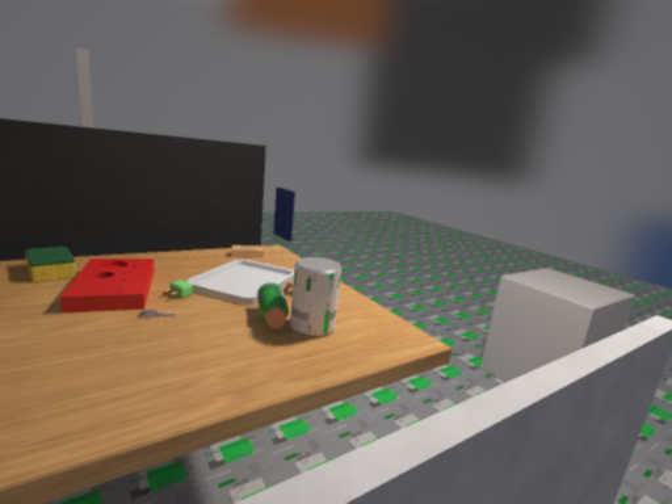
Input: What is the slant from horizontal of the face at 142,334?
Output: 0°
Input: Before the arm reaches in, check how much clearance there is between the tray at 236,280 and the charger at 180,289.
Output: 12 millimetres
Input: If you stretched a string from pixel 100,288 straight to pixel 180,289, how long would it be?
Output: 121 millimetres
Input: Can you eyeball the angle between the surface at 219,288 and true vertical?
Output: 84°
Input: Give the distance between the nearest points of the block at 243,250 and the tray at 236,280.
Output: 61 millimetres
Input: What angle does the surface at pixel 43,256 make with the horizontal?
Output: 1°
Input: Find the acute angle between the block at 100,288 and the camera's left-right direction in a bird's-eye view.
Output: 70°
